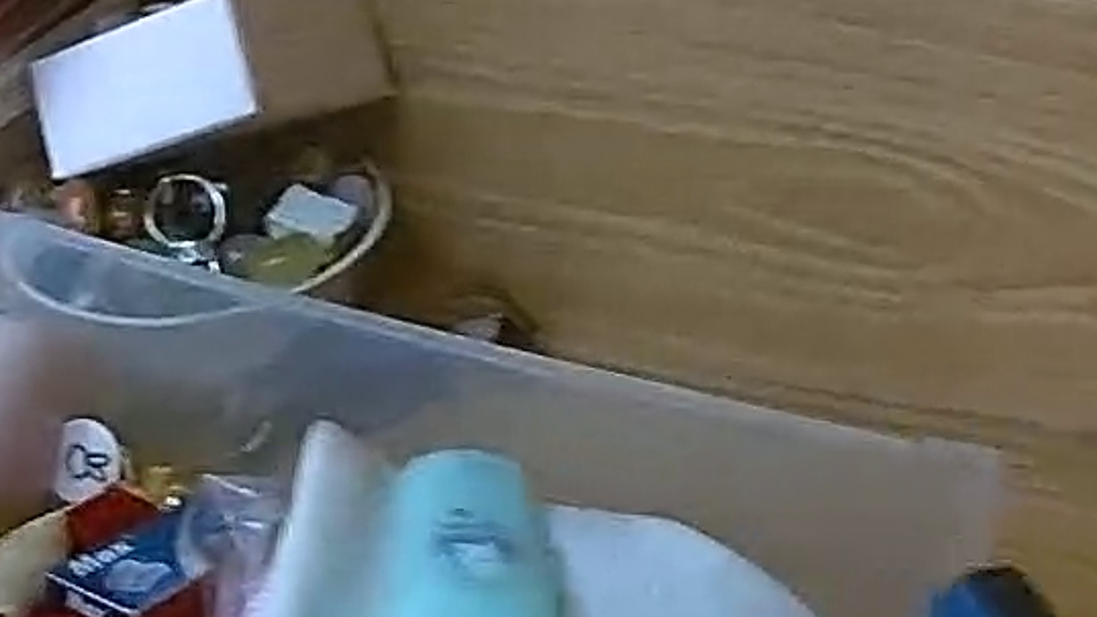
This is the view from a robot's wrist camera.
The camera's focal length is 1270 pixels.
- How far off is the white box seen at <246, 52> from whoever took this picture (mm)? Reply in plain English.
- From where the picture was taken, the white box seen at <246, 52> is about 309 millimetres away.
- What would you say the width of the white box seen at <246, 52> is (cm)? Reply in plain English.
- The estimated width of the white box seen at <246, 52> is 3.4 centimetres.
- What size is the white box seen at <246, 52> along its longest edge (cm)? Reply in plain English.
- In the real world, the longest dimension of the white box seen at <246, 52> is about 9.8 centimetres.
